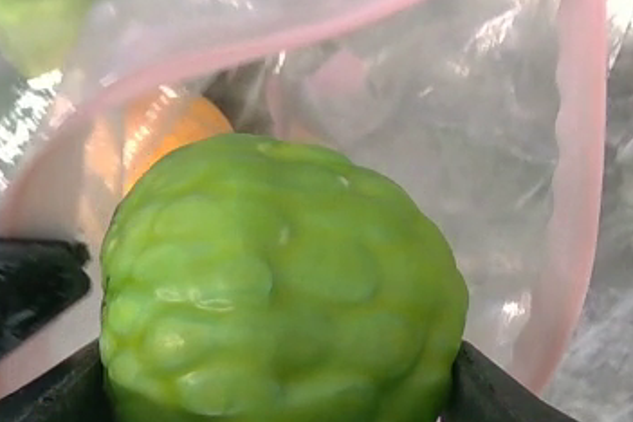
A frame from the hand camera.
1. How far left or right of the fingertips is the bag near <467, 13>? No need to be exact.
6 centimeters right
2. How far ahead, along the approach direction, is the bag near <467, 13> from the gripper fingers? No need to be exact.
16 centimeters
